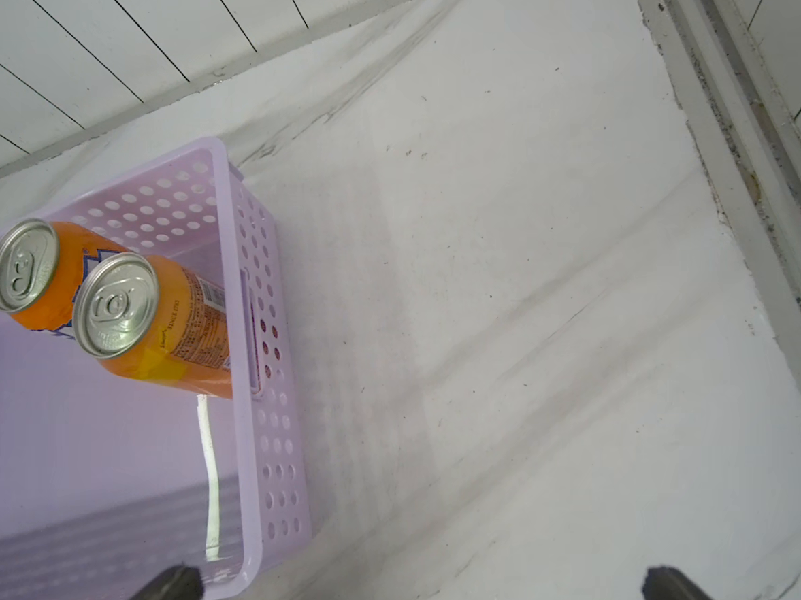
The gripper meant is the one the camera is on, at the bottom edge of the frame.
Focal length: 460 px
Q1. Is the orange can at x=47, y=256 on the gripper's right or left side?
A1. Left.

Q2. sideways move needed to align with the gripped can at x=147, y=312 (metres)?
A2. Left 0.142m.

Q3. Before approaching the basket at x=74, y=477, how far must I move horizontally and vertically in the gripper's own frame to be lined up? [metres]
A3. Left 0.275m, down 0.167m.

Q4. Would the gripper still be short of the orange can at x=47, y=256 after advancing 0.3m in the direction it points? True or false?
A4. False.

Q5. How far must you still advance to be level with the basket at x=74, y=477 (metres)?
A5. 0.207m.

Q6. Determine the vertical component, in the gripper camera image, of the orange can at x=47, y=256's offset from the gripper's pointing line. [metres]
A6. Up 0.008m.

